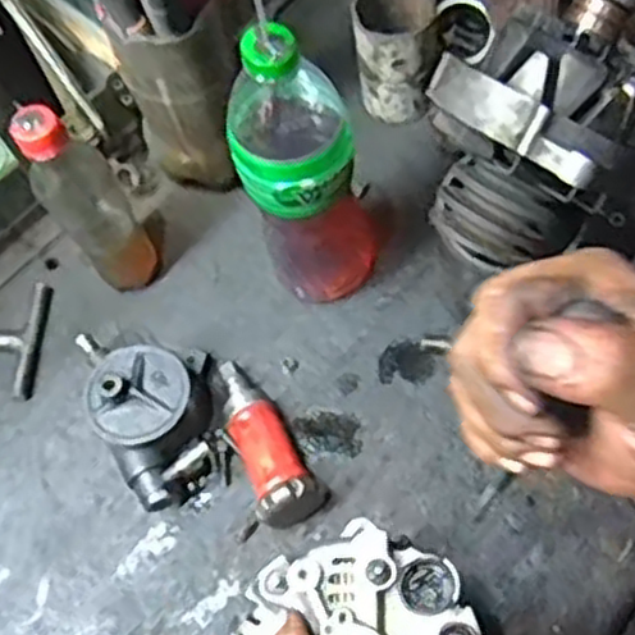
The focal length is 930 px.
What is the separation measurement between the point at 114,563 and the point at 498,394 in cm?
45.2

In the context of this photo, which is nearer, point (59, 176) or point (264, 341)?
point (59, 176)

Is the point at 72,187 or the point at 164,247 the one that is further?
the point at 164,247

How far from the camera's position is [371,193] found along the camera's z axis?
798mm

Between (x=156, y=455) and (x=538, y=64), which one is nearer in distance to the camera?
(x=538, y=64)

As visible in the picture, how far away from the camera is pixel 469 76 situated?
55.7 cm

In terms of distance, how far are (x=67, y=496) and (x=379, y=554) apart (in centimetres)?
32.3

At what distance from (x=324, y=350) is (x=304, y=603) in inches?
11.69

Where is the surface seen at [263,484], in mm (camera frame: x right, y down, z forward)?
(-38, 121, 672)

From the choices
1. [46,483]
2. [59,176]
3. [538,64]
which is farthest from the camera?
[46,483]

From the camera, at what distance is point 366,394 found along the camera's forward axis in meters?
0.724

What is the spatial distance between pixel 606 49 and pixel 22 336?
498mm

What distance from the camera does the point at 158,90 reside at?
701 mm

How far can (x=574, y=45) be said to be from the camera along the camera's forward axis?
53.8 cm

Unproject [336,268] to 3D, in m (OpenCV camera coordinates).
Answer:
(0.016, -0.038, 0.727)

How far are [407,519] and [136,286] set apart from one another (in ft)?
0.970

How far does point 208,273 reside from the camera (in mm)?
785

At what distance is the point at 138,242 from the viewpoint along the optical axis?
29.86 inches

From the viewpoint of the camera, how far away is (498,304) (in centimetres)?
32.3

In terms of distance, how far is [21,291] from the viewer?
80.6cm

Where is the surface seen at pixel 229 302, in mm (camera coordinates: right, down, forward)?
(-69, -11, 772)

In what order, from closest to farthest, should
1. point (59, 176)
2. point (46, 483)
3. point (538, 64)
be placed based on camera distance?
point (538, 64)
point (59, 176)
point (46, 483)

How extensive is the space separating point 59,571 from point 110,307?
0.697 ft
